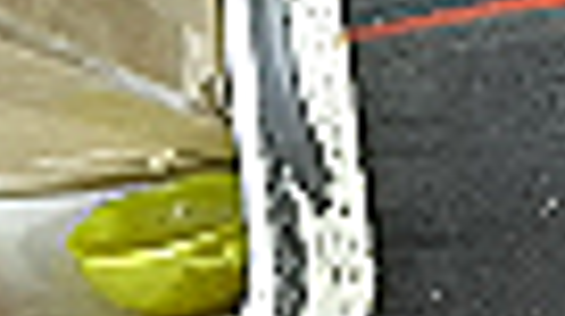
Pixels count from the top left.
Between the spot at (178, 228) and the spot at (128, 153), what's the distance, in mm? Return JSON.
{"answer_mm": 127}
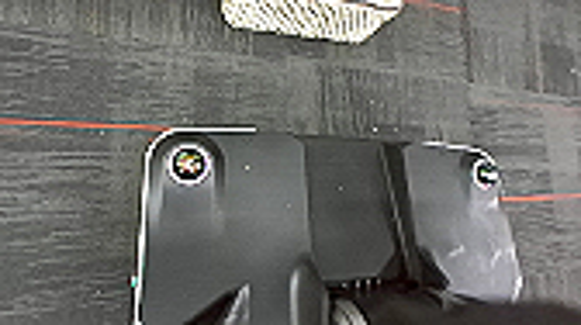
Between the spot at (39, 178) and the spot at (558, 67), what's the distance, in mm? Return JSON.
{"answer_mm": 1684}
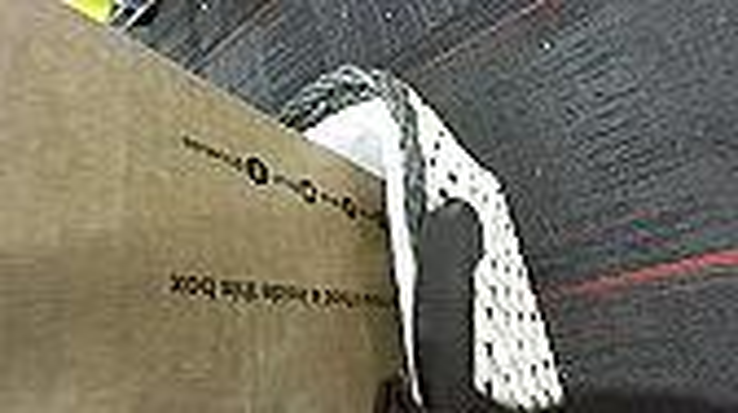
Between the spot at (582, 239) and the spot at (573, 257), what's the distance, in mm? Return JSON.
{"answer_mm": 20}
